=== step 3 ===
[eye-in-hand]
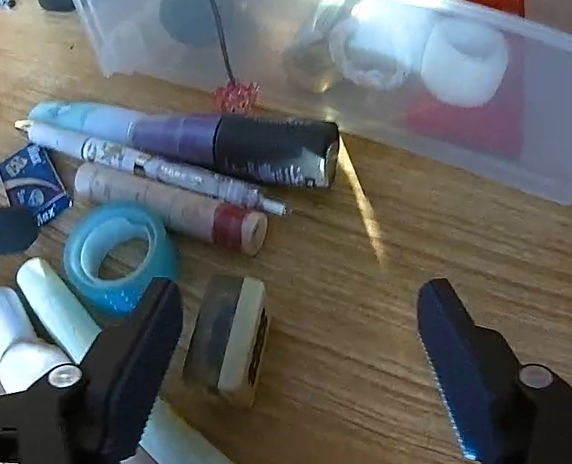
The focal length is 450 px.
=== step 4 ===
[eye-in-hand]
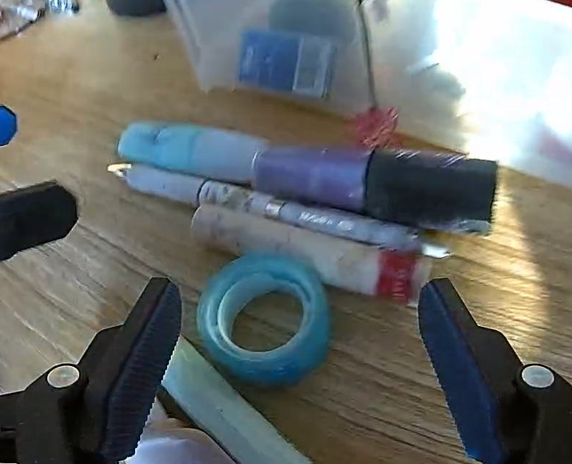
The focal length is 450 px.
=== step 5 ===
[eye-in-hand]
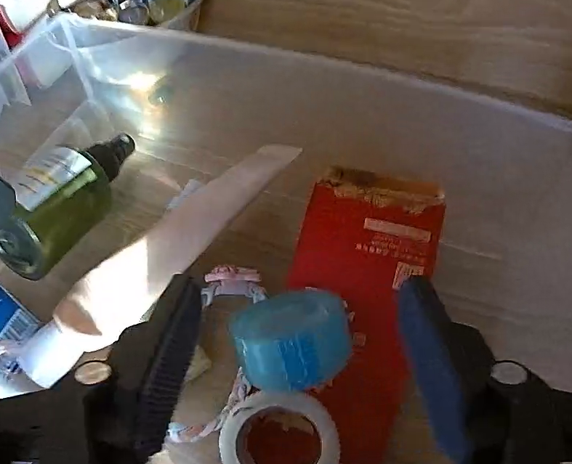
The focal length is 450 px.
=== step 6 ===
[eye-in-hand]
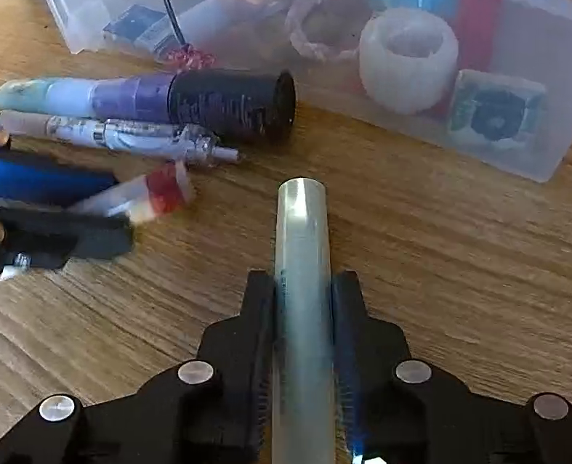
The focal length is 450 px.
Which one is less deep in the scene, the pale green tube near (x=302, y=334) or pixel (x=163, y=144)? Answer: Pretty sure it's the pale green tube near (x=302, y=334).
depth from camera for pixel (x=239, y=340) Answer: Around 3.6 inches.
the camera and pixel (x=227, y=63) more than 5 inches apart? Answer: yes
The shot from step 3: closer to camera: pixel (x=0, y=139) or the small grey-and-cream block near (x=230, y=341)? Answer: Pretty sure it's the small grey-and-cream block near (x=230, y=341).
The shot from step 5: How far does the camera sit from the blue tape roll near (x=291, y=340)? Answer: The depth is 5.3 inches.
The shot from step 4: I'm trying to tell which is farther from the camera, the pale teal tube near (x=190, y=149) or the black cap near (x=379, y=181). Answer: The pale teal tube is further away.
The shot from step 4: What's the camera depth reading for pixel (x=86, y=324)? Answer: Estimated at 6.2 inches.
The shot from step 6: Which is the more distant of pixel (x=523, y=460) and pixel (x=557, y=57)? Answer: It would be pixel (x=557, y=57).
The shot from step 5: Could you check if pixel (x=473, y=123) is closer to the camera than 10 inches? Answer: yes
